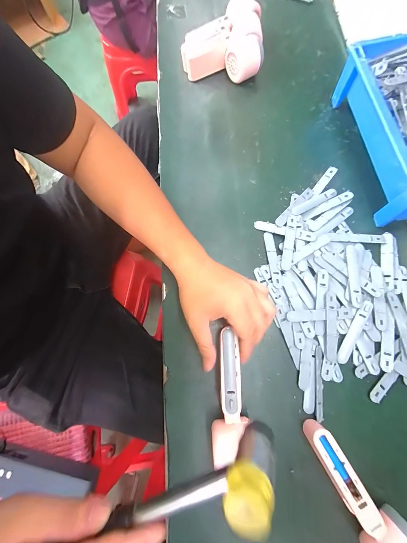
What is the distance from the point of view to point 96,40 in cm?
151.2

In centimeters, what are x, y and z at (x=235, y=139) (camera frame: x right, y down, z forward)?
(6.0, -25.2, 41.9)

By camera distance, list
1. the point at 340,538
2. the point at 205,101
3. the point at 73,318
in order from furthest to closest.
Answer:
the point at 205,101 > the point at 73,318 > the point at 340,538

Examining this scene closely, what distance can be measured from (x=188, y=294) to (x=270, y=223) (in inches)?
7.30

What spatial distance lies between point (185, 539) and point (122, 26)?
4.725ft

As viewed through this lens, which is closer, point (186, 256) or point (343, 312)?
point (186, 256)

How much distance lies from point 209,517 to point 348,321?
31.3 centimetres

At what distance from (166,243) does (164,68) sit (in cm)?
44.4

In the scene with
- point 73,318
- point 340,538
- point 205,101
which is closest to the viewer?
point 340,538

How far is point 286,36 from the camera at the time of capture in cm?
50.7

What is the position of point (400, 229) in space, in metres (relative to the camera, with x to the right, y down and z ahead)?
(0.319, -0.068, 0.355)

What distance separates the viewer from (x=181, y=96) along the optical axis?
0.444m

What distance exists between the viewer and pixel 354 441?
28.8 centimetres

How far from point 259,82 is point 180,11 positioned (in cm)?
29.1

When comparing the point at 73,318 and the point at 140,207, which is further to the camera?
the point at 73,318

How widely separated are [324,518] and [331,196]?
445mm

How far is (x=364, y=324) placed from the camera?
31.1 centimetres

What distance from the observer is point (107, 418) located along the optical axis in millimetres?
393

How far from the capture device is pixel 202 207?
39.3cm

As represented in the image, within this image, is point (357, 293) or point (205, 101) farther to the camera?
point (205, 101)

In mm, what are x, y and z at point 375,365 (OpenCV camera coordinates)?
(234, 127, 298)

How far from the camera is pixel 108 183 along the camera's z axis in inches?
11.23

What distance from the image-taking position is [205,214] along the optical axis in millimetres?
386
